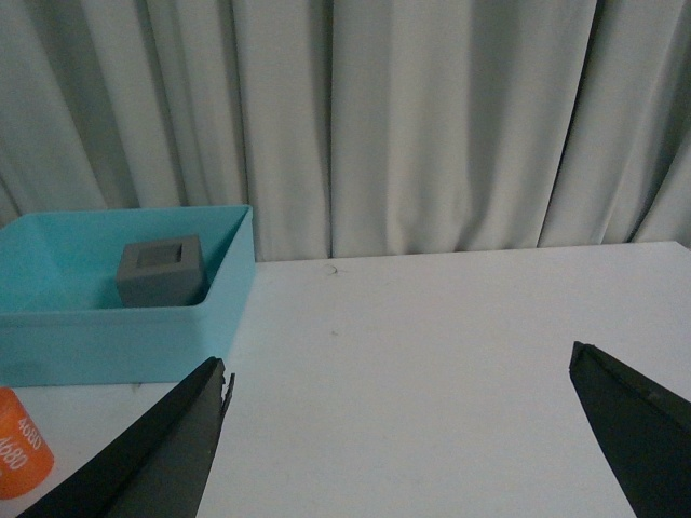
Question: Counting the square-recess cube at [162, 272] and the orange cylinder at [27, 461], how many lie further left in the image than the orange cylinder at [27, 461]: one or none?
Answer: none

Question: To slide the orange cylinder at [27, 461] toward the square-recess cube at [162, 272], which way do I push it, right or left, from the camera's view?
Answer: right

